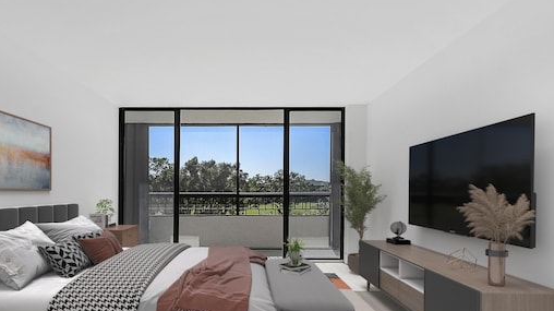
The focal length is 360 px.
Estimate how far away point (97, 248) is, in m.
2.996
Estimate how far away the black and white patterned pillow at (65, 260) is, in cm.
262.7
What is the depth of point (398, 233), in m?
4.059
